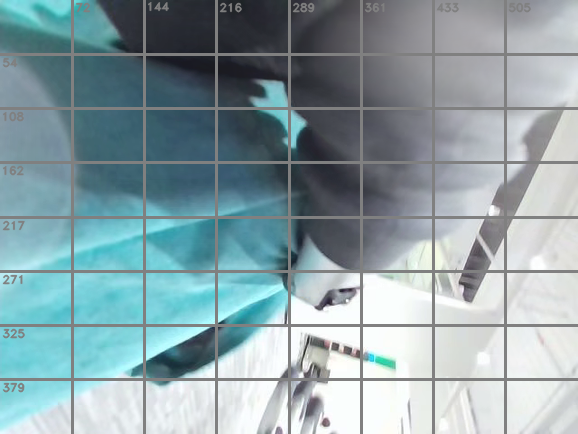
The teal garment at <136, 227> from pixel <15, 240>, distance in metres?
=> 0.031 m
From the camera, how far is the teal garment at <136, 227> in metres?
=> 0.077 m
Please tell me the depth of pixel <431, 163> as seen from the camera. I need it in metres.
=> 0.071 m
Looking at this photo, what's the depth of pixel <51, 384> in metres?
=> 0.097 m
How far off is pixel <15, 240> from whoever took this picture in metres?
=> 0.073 m
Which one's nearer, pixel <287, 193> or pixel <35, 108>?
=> pixel <35, 108>
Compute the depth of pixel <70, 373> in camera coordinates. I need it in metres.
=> 0.100 m
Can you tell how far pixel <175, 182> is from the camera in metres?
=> 0.081 m
